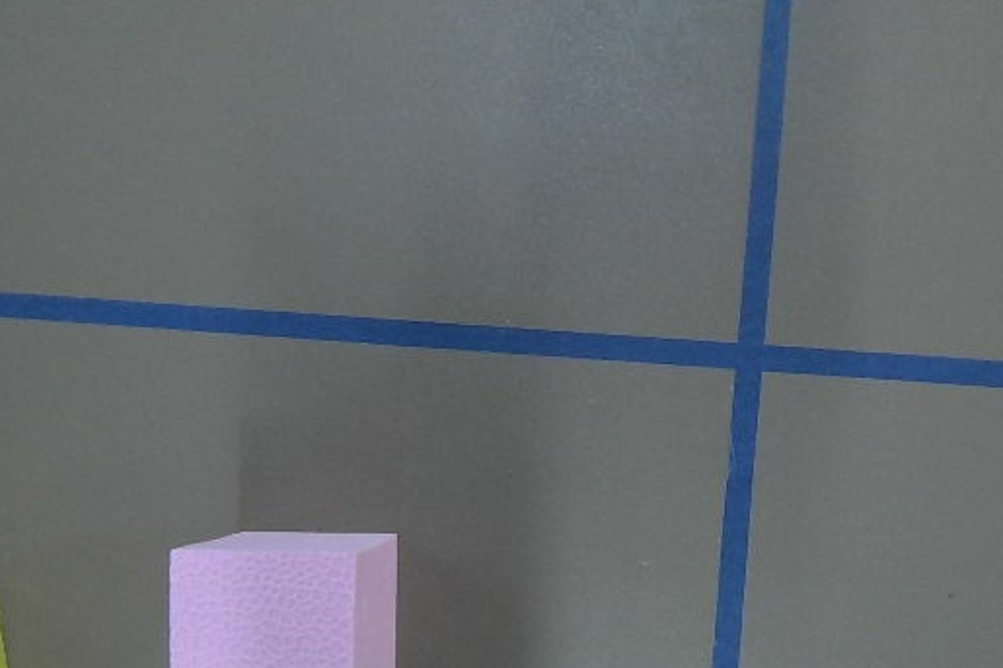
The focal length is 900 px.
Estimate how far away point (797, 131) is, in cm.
34.2
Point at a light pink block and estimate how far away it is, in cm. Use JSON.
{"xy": [281, 639], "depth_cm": 28.5}
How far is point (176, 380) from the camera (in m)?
0.355
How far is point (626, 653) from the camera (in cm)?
34.6
